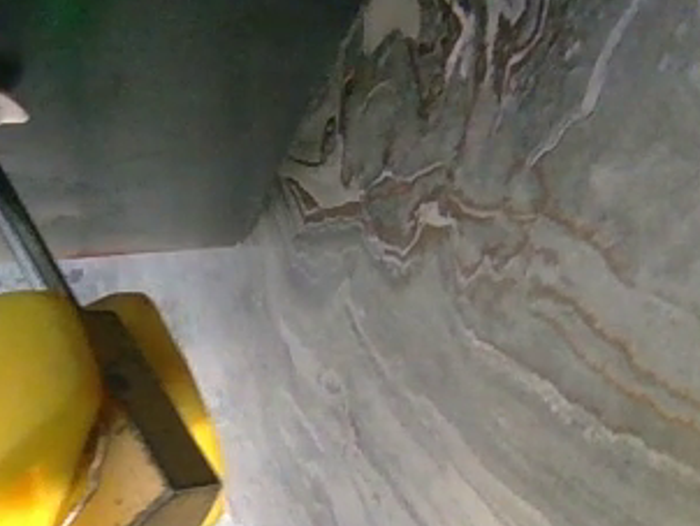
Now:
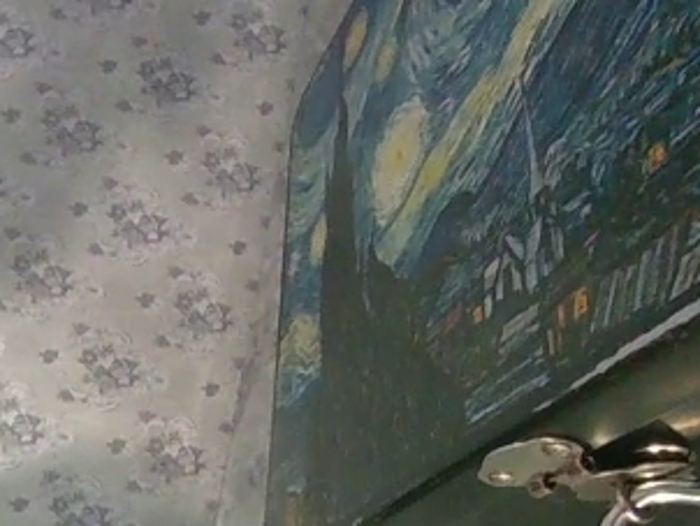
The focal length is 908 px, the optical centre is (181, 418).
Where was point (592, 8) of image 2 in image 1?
out of view
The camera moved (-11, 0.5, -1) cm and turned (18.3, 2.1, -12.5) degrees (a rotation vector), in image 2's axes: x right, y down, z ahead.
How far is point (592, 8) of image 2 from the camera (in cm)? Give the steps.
Match in image 1: out of view, so can't triangulate
Depth by eye ≈ 14.9 cm
